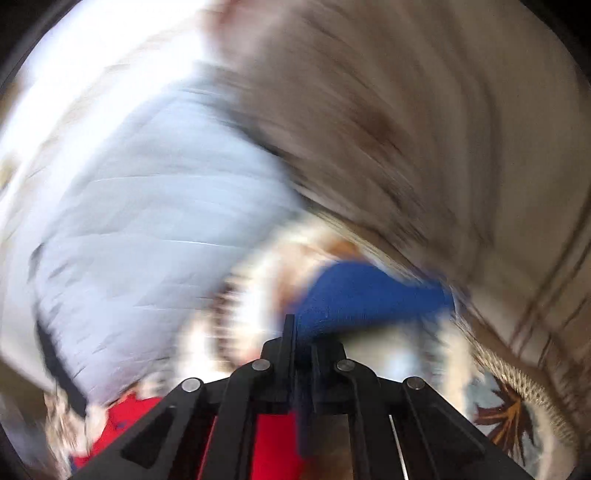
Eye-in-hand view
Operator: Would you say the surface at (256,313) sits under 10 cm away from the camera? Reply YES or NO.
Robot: NO
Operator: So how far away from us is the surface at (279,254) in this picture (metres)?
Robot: The depth is 0.275 m.
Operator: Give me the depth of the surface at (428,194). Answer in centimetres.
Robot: Roughly 14.0 cm from the viewpoint.
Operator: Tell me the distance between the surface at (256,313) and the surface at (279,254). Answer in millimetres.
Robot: Around 76 mm.
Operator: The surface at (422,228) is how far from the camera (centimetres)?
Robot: It's 18.6 cm away.
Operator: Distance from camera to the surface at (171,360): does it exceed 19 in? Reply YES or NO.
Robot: NO
